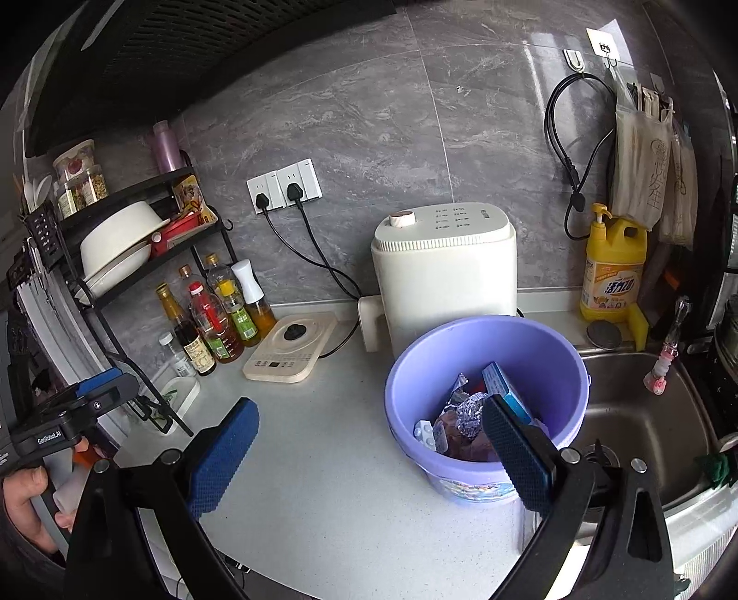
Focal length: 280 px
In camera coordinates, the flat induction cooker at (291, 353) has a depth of 58.3 cm.
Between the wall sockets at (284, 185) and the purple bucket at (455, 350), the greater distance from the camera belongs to the wall sockets.
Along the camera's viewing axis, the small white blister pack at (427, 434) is 28.2 cm out.
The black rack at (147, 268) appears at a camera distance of 42.2 cm.
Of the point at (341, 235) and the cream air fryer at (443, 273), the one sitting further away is the point at (341, 235).
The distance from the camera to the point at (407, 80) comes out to 37.0 cm.
